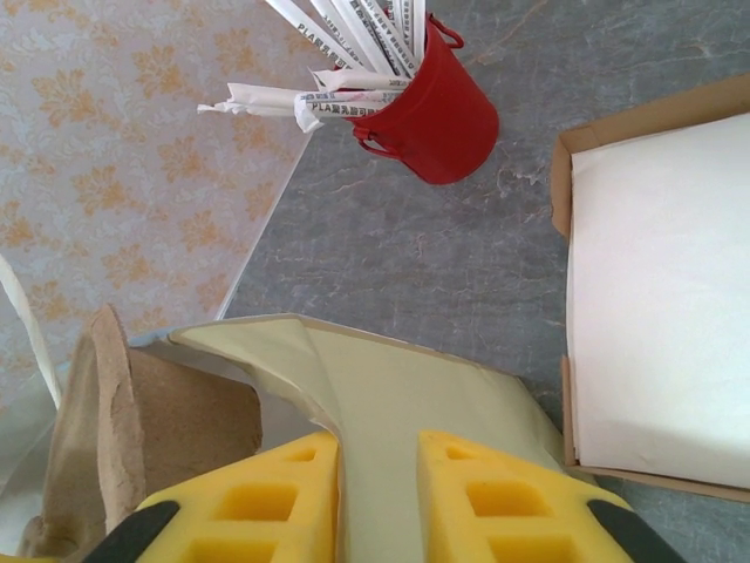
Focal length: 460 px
In the hand cam, gripper up or down to aim squarely at the red bucket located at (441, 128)?
Answer: Up, toward the red bucket.
In the hand cam, gripper up or down to aim squarely at the shallow cardboard box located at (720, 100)?
Answer: Up, toward the shallow cardboard box.
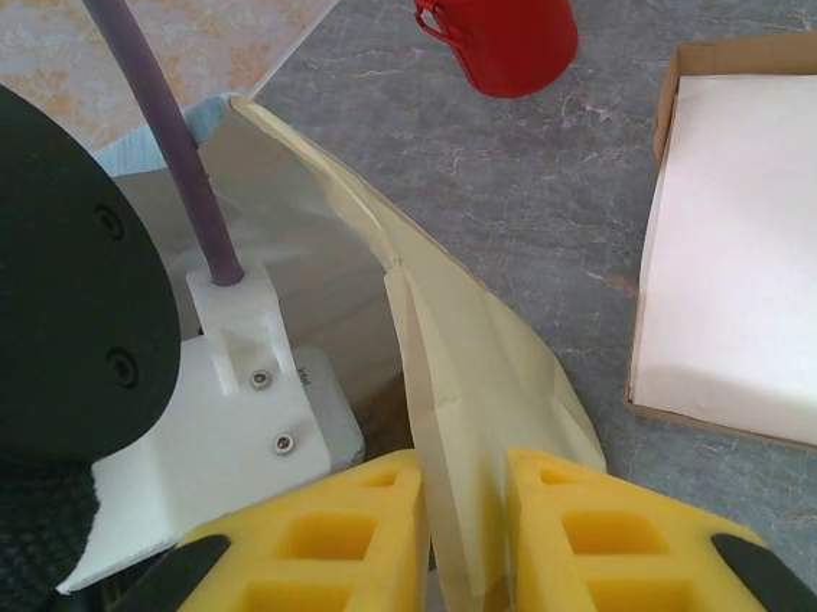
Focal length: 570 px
In the hand cam, gripper up or down to aim squarely at the small red bucket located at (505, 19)?
Answer: Up, toward the small red bucket.
